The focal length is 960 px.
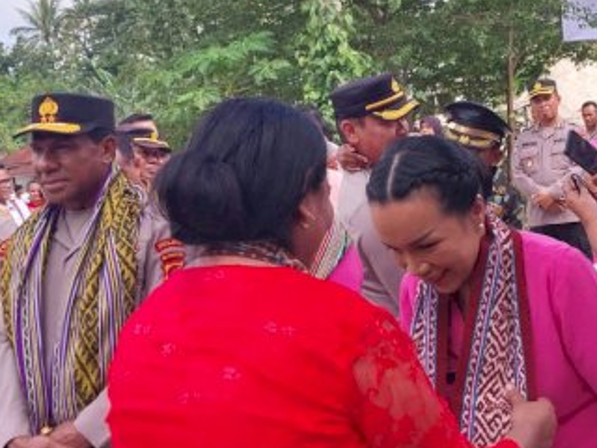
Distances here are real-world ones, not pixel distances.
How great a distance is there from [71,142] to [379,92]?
1.17 meters

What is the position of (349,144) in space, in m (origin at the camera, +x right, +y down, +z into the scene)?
(0.20, -0.31, 3.70)

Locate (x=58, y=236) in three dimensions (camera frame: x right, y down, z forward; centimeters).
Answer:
(-73, 3, 307)

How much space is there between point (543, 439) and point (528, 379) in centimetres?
17

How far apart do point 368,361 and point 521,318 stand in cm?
58

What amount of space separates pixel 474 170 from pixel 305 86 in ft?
26.3

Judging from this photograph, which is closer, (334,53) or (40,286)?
(40,286)

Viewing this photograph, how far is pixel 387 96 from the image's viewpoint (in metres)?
3.61

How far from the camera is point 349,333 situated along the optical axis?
58.2 inches

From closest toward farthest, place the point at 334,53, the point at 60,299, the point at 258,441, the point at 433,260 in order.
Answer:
the point at 258,441 < the point at 433,260 < the point at 60,299 < the point at 334,53

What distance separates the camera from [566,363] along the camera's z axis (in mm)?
1954

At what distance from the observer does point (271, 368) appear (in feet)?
4.73

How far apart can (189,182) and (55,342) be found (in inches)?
60.8

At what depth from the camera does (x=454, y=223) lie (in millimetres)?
1909

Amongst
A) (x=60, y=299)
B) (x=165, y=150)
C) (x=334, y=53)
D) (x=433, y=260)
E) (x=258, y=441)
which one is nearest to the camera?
(x=258, y=441)

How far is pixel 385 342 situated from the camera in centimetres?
150

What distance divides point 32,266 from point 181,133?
8.37 metres

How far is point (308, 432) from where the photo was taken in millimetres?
1442

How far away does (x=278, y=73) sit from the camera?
413 inches

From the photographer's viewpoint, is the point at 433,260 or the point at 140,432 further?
the point at 433,260

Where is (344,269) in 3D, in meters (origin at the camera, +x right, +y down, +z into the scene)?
(0.14, 0.13, 2.84)

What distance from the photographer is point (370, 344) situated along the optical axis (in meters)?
1.49

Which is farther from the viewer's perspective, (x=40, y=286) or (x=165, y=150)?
(x=165, y=150)
